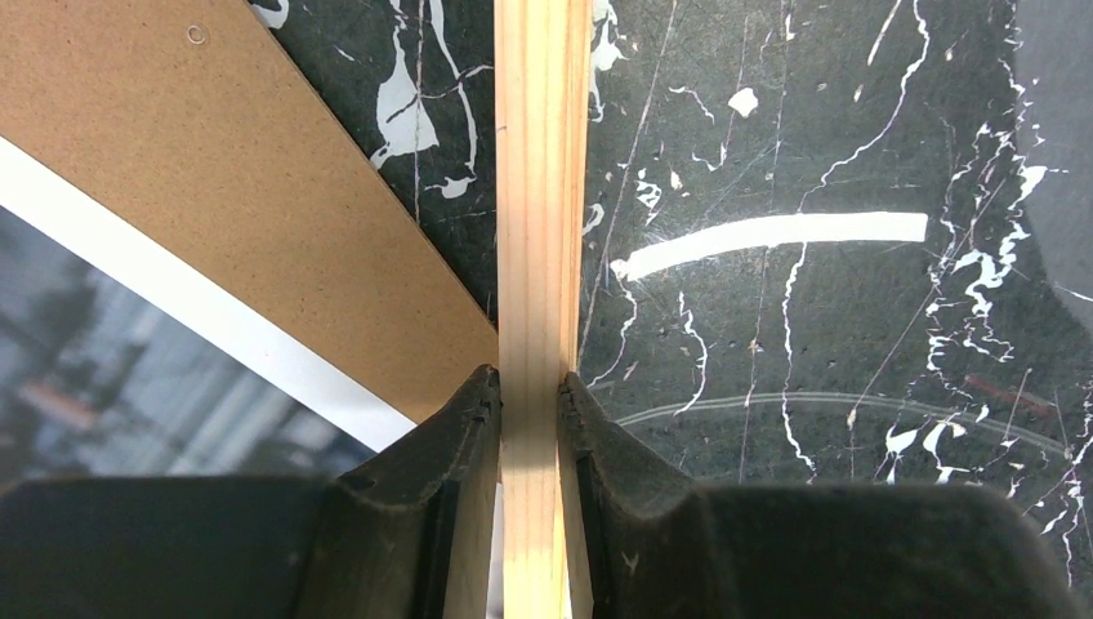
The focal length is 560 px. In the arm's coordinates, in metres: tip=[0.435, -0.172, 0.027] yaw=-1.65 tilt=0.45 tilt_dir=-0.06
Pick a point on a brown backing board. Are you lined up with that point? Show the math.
Brown backing board: pixel (191, 132)
Where the gripper would land: (527, 381)
Offset right in the image: about -0.078 m
Offset up in the image: about 0.063 m
Image right, in the arm's axes = (cos(yaw), sin(yaw)) = (cos(-1.65), sin(-1.65)) = (-0.079, -0.997)
Image up, in the arm's axes = (-sin(yaw), cos(yaw)) = (0.997, -0.079)
Move = offset right * image right + offset up * image up = -0.078 * (-0.079, -0.997) + 0.063 * (0.997, -0.079) = (0.069, 0.073) m
Goal = tip + move = (0.435, -0.172) + (0.069, 0.073) = (0.504, -0.099) m
Length of the move = sqrt(0.069^2 + 0.073^2) = 0.100 m
Lined up (within 0.02 m)? 0.100 >= 0.02, so no
